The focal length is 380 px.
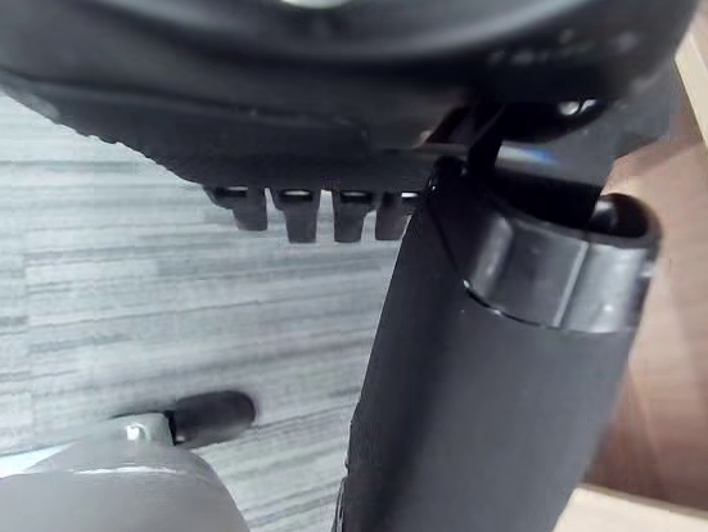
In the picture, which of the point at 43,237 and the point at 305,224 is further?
the point at 43,237

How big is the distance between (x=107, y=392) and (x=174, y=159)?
0.558 metres

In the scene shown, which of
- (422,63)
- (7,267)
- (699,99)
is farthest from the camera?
(7,267)

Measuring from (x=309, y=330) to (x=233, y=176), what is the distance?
54.6 centimetres

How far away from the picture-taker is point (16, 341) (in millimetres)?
494

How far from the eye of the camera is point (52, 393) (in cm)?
48.8

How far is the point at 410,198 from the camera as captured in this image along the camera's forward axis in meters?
0.114

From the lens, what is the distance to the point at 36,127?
580mm

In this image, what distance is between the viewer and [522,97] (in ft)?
0.159

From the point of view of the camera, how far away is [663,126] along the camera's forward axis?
0.066 m

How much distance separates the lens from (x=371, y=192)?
102mm

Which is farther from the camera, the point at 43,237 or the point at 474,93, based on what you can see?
the point at 43,237

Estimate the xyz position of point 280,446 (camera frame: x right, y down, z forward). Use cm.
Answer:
(-11.1, 27.1, 55.4)

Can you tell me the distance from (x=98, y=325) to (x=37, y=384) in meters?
0.099

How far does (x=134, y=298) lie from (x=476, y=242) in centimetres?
60.8

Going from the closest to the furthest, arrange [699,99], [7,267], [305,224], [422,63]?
[422,63]
[305,224]
[699,99]
[7,267]

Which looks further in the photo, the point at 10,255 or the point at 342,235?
the point at 10,255

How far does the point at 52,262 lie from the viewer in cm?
53.3

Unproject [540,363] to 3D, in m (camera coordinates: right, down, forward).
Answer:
(0.021, 0.011, 0.043)

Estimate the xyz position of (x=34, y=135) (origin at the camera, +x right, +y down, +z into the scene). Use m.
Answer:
(-0.466, -0.188, 0.576)

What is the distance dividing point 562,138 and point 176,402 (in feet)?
1.938

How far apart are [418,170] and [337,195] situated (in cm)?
3.1

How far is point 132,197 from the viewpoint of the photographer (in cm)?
59.2
